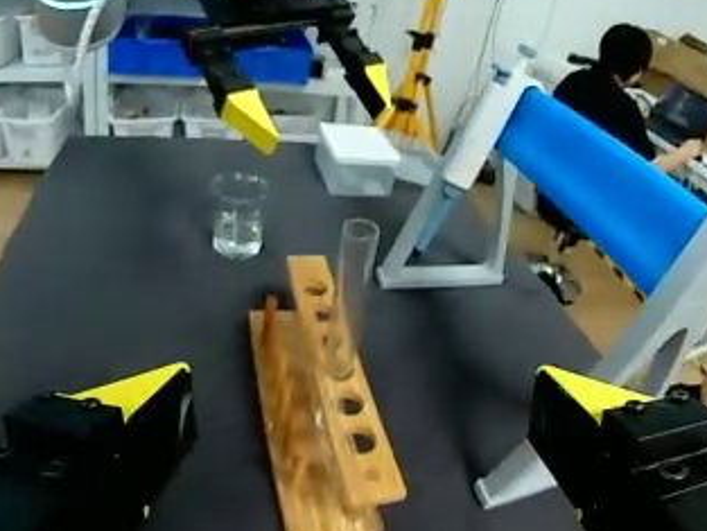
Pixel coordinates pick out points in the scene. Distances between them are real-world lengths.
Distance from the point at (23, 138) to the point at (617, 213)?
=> 217.8 cm
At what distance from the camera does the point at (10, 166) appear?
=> 175.7 cm
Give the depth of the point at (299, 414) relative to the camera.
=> 37.4 cm
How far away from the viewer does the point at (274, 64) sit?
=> 174.8 cm
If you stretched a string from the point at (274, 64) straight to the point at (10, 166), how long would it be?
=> 133.5 cm
